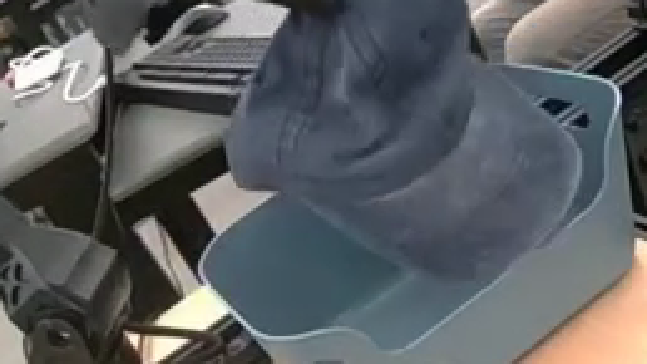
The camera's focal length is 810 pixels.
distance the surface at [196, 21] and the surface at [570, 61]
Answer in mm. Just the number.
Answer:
713
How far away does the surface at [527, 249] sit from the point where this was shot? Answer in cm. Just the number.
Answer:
50.2
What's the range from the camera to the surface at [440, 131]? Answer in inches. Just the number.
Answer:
18.1
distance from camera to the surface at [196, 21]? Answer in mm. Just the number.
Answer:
1368
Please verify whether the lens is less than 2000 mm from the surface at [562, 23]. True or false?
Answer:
True.
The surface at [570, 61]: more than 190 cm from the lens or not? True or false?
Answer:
False.
